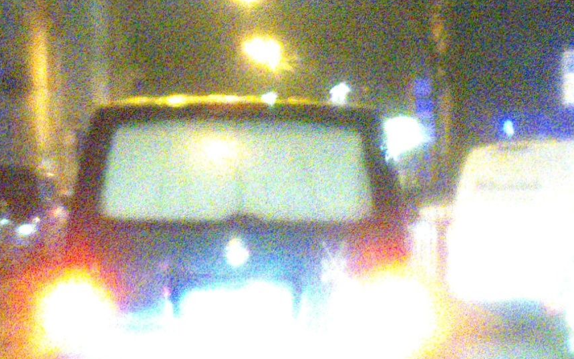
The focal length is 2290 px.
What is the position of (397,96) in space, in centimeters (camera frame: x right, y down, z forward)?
(53, -40, 1109)

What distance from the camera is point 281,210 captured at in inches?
433

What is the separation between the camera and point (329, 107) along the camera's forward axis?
36.2ft

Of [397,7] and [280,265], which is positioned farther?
[397,7]

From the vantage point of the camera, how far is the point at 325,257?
10.9 m

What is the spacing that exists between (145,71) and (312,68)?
809mm

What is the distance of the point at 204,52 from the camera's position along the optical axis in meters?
11.0

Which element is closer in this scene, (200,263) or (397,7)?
(200,263)

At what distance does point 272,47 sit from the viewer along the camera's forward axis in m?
11.0

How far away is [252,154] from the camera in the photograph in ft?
36.4

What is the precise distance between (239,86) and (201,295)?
1.01 m

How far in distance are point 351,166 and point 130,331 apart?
1322 millimetres

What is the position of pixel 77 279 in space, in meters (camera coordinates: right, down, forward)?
(-1.02, 0.48, 11.12)

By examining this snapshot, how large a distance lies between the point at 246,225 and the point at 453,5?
42.3m

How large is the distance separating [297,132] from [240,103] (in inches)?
12.3

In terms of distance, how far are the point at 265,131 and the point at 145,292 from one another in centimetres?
96

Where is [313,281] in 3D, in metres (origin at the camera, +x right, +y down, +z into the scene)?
(0.13, 0.49, 10.98)

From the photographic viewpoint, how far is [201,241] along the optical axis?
35.9 feet

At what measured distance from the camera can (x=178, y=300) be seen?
10948mm

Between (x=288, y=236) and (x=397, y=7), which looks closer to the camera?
(x=288, y=236)

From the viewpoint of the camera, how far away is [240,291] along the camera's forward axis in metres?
11.0
